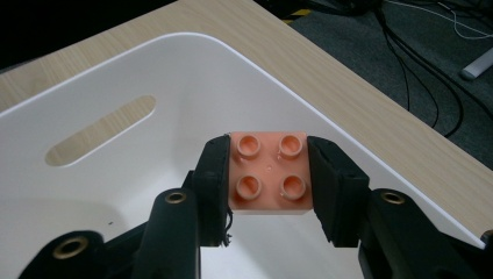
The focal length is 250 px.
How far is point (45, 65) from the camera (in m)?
0.34
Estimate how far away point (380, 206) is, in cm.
6.5
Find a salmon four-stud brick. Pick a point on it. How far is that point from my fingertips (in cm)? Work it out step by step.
Where the fingertips would meet: pixel (266, 154), depth ≈ 11.2 cm
Salmon four-stud brick: pixel (268, 172), depth ≈ 9.8 cm
Ahead = object depth - fingertip depth = 9.8 - 11.2 = -1.4 cm
Right of the fingertips ≈ 0.0 cm
Down from the fingertips ≈ 0.6 cm
Distance = √(ahead² + right² + down²) = √((-1.4)² + 0.0² + 0.6²) = 1.5 cm
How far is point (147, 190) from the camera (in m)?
0.26
